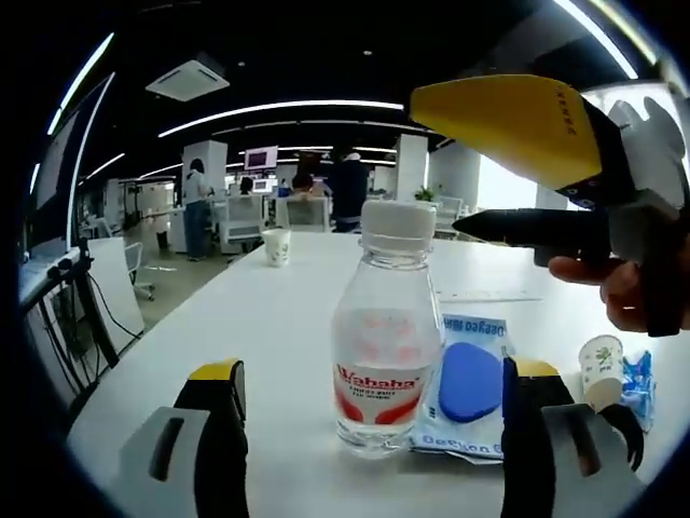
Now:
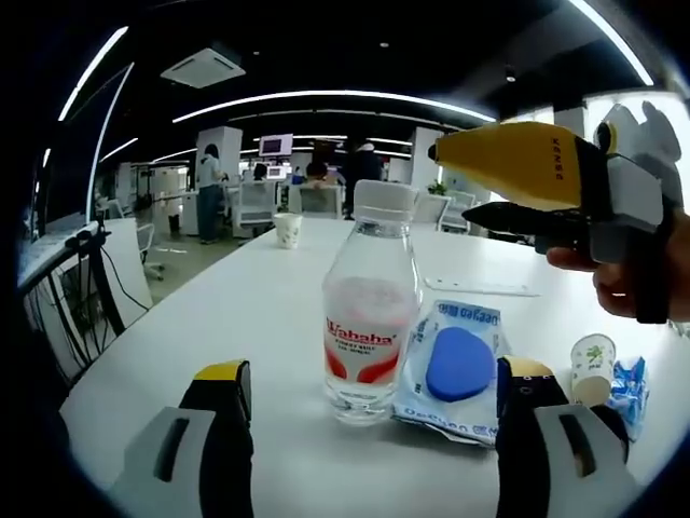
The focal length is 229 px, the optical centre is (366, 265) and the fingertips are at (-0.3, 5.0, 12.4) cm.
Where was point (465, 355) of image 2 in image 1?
[475, 371]
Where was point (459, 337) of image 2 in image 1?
[467, 352]
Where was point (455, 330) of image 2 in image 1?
[462, 346]
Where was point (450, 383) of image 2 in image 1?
[464, 403]
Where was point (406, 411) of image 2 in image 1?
[425, 440]
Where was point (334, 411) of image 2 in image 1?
[348, 446]
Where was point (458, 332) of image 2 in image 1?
[466, 348]
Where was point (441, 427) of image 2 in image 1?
[462, 452]
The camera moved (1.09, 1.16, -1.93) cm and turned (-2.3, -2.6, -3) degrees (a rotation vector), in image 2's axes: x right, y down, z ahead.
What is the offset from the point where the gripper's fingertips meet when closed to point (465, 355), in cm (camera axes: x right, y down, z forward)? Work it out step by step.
Match in image 1: (475, 371)
Lens distortion: too large to triangulate
Depth by eye ≈ 22.3 cm
Right of the camera ≈ 11.0 cm
Down from the camera ≈ 10.0 cm
From the fingertips = (right, down, depth) - fingertips = (11.0, 10.0, 22.3) - (-0.3, 5.0, 12.4) = (11.3, 5.0, 9.9) cm
If I closed now, would that point be between the fingertips? no
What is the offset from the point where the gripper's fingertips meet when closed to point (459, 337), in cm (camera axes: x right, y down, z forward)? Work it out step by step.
Match in image 1: (467, 352)
Lens distortion: too large to triangulate
Depth by eye ≈ 25.2 cm
Right of the camera ≈ 11.4 cm
Down from the camera ≈ 8.7 cm
From the fingertips = (right, down, depth) - fingertips = (11.4, 8.7, 25.2) - (-0.3, 5.0, 12.4) = (11.7, 3.7, 12.8) cm
If I closed now, would that point be between the fingertips? no
